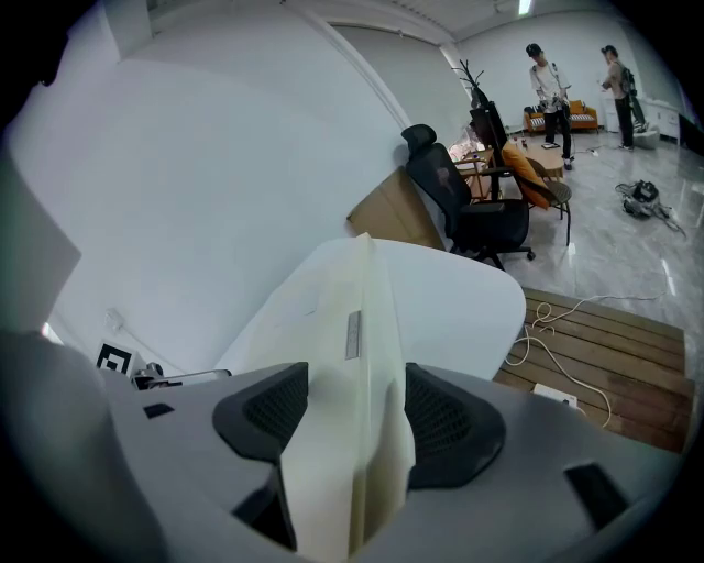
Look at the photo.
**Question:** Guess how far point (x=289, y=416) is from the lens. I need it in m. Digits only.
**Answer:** 0.071

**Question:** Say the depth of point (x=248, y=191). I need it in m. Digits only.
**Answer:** 0.536

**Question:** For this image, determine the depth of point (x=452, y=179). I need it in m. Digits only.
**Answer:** 0.937

